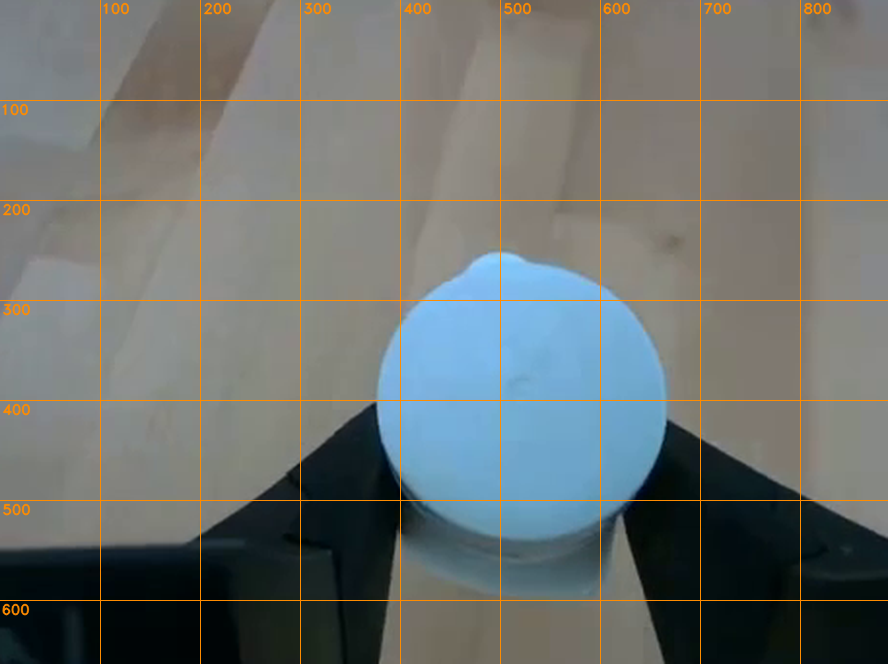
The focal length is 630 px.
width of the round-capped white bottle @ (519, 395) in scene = 3.7 centimetres
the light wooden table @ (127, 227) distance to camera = 23.9 centimetres
